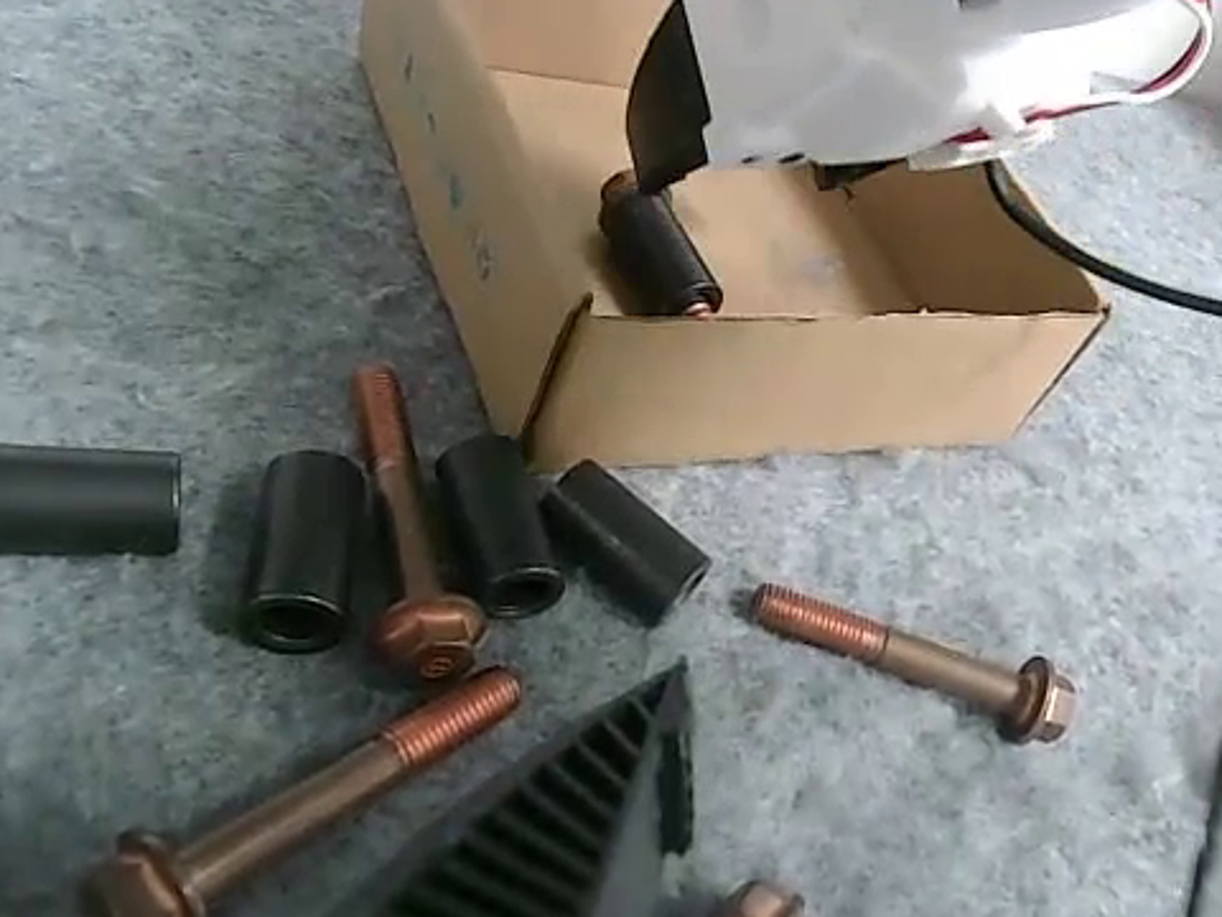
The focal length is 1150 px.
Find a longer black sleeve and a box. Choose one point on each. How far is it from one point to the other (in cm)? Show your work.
Longer black sleeve: pixel (49, 495), depth ~ 18.8 cm
Box: pixel (765, 390), depth ~ 25.8 cm
Offset in the image plane ~ 11.9 cm
Depth offset = 25.8 - 18.8 = 7.0 cm
Straight-line distance = sqrt(offset in the image plane**2 + depth offset**2) = sqrt(11.9**2 + 7.0**2) = 13.8 cm
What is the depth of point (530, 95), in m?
0.337
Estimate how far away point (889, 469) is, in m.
0.302
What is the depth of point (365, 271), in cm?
26.9
